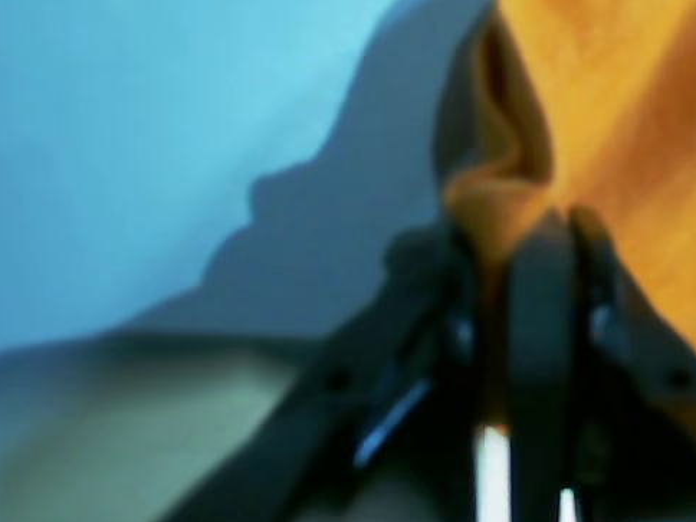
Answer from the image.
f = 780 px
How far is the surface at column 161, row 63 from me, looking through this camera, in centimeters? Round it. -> Approx. 13 centimeters.
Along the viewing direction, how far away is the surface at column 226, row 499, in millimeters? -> Approx. 71 millimeters.
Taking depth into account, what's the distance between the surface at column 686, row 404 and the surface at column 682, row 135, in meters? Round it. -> Approx. 0.08 meters.
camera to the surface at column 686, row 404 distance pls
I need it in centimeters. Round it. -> Approx. 7 centimeters.
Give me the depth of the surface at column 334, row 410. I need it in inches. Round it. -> Approx. 3 inches.
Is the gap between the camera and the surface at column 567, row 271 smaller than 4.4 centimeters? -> Nope.
